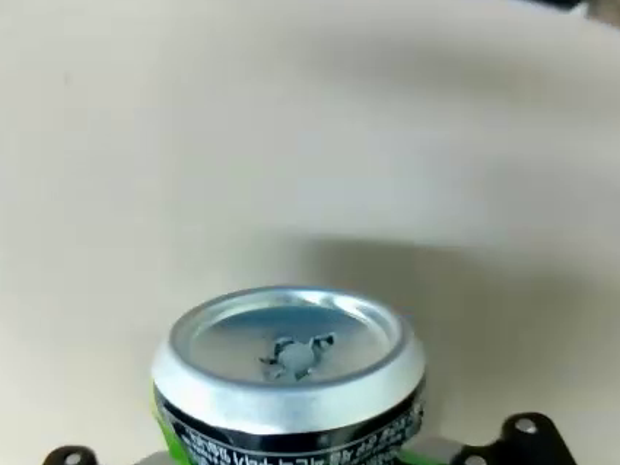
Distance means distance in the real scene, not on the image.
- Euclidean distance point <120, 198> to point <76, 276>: 3.7 centimeters.
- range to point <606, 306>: 14.3 centimeters.
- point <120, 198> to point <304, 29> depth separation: 2.4 centimeters.
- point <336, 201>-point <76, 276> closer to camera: Point <336, 201>.
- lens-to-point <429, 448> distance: 11.1 centimeters.
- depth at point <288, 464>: 9.1 centimeters.
